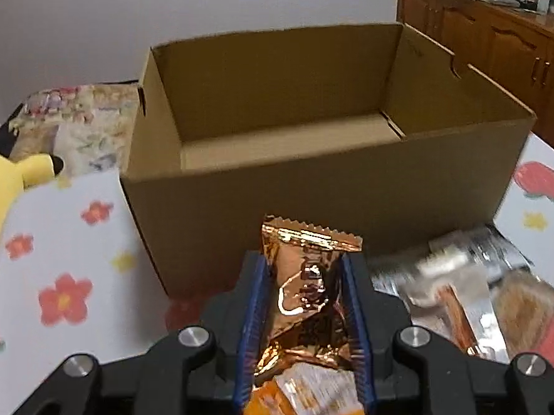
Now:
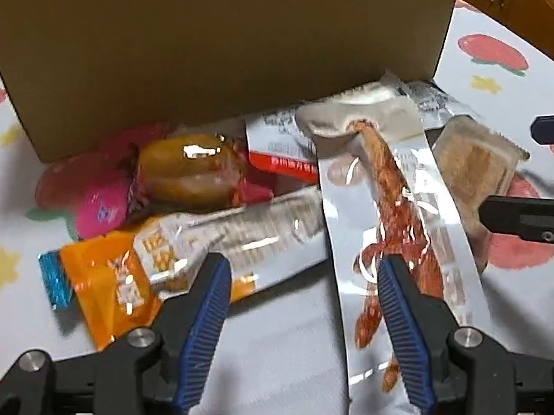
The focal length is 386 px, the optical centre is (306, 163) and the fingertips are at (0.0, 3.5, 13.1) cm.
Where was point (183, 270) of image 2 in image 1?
[323, 411]
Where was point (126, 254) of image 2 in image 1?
[277, 395]
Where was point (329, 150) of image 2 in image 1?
[421, 312]
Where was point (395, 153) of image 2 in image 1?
[469, 314]
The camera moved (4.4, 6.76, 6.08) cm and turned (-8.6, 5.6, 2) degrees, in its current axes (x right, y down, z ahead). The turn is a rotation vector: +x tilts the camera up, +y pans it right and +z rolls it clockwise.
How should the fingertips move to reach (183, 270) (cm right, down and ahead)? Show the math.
Match in image 1: (323, 411)
Lens distortion: too large to triangulate
Depth by eye ≈ 14.9 cm
Right of the camera ≈ -5.1 cm
Down from the camera ≈ 4.4 cm
Offset = (right, down, depth) − fingertips = (-5.1, 4.4, 14.9) − (0.0, 3.5, 13.1) = (-5.1, 0.9, 1.8) cm
Between the fingers? no
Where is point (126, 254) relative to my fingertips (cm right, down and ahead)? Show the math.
Match in image 1: (277, 395)
Lens distortion: too large to triangulate
Depth by eye ≈ 15.0 cm
Right of the camera ≈ -7.7 cm
Down from the camera ≈ 3.9 cm
Offset = (right, down, depth) − fingertips = (-7.7, 3.9, 15.0) − (0.0, 3.5, 13.1) = (-7.7, 0.4, 1.9) cm
Between the fingers? no
